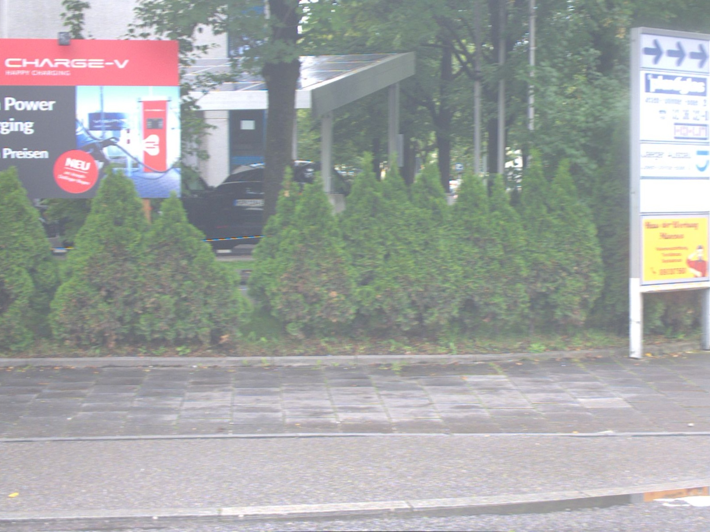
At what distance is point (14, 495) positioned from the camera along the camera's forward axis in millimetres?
8303

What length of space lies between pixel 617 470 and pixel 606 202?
5.18 m

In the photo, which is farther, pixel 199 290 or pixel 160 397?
pixel 199 290

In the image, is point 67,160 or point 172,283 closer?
point 172,283

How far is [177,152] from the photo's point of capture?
1369cm

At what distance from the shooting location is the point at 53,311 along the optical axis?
503 inches

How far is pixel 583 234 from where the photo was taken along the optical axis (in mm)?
13059

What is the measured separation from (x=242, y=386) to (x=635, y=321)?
3.99 metres

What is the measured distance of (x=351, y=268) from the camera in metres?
12.7

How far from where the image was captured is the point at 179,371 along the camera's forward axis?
40.4ft

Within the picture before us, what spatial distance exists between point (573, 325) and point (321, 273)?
7.64 feet

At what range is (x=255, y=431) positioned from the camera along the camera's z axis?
991 cm

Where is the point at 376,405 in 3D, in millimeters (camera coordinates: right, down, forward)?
(157, 1001, 10933)

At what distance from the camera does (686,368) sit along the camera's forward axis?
503 inches

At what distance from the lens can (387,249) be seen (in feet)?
41.7

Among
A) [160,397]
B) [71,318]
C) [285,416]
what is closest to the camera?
[285,416]

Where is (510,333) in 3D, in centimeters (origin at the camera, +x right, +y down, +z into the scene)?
(135, 58, 1320)

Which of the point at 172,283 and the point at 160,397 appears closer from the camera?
the point at 160,397

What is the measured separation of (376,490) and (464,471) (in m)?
0.66

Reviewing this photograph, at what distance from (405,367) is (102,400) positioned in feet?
8.77

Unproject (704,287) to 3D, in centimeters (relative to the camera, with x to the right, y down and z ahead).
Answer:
(312, 19, 1354)

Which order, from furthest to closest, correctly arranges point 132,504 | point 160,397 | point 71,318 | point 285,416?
point 71,318, point 160,397, point 285,416, point 132,504

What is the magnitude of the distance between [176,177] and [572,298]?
12.1 feet
